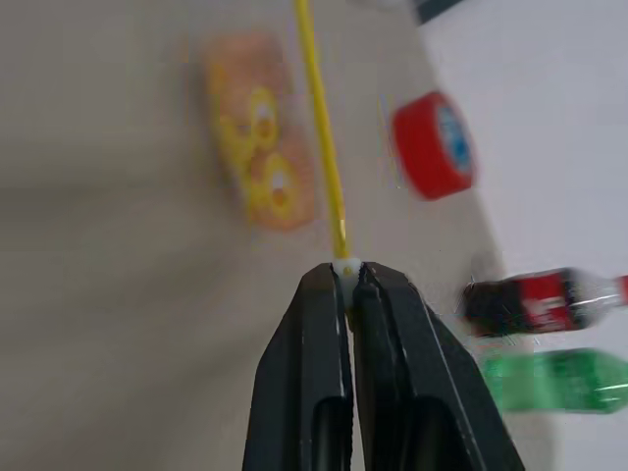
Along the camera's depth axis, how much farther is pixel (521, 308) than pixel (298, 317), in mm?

Relative to the camera, pixel (521, 308) is deeper than pixel (298, 317) by 318 millimeters.

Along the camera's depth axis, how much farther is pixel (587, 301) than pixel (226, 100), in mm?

Relative to the camera, pixel (587, 301) is deeper than pixel (226, 100) by 163 millimeters.

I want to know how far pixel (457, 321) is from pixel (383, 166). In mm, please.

The direct distance between pixel (457, 321) and pixel (383, 166) works out to 186 millimeters.

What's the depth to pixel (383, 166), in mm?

Pixel (383, 166) lies at roughly 371 millimeters from the camera.

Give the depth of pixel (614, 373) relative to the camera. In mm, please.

The scene depth at pixel (614, 373) is 360 millimeters.

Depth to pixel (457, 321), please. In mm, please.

Pixel (457, 321) appears at a camera distance of 412 millimeters.

